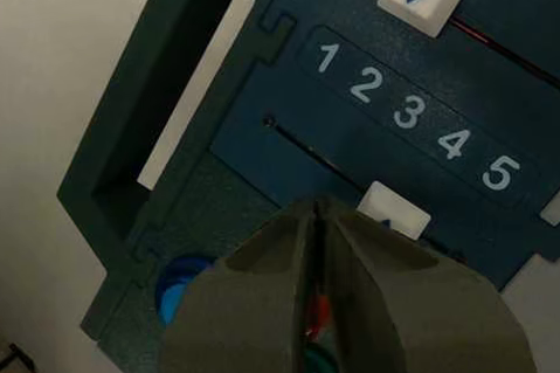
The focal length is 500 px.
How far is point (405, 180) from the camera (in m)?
0.146
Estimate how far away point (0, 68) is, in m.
0.325
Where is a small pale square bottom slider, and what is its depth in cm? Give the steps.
Location: (396, 208)
Edges: (365, 194), (424, 232)
Apparent size = √((424 - 365)² + (232 - 194)²) = 70 px
Actual size ≈ 1.9 cm
Depth = focal length × actual size / apparent size = 500 × 1.9 / 70 = 13.6 cm
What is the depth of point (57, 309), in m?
0.326
